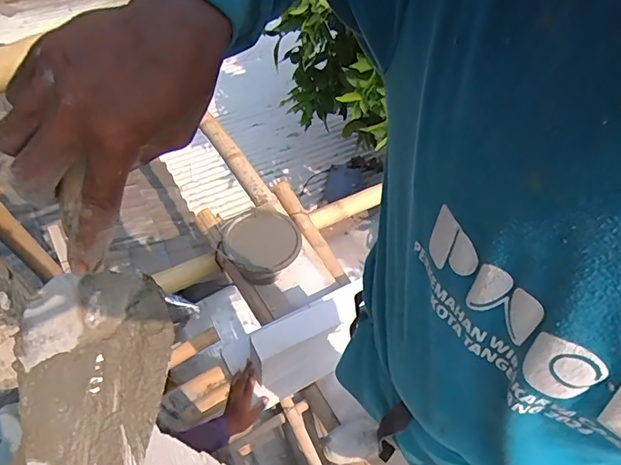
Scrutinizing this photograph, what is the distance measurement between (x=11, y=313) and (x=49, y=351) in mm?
414

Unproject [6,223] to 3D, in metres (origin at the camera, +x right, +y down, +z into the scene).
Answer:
(-0.907, -0.027, 1.386)

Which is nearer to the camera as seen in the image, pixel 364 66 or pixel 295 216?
pixel 295 216

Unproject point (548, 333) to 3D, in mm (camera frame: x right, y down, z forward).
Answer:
(117, 50, 222)

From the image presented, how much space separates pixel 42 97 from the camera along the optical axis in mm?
237

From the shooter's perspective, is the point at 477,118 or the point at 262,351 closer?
the point at 477,118

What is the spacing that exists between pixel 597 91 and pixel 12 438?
71.1cm

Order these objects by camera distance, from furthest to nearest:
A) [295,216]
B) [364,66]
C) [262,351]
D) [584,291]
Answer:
1. [364,66]
2. [295,216]
3. [262,351]
4. [584,291]

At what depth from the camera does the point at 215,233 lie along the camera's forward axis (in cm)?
158.8

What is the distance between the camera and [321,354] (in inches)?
49.36

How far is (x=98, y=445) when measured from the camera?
291 mm

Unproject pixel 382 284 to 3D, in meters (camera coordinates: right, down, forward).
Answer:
(0.067, 0.048, 0.424)

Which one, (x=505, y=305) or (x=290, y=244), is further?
(x=290, y=244)

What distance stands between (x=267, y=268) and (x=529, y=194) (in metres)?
1.208

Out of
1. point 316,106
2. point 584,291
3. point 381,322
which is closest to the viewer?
point 584,291

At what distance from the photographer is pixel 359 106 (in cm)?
219.2

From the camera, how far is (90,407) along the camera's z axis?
295 mm

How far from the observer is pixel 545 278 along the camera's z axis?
0.212m

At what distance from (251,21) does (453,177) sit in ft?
0.528

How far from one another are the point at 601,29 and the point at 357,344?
18.59 inches

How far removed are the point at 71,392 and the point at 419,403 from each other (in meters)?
0.278

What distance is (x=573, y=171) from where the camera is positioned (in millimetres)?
183

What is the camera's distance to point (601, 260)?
0.186 meters
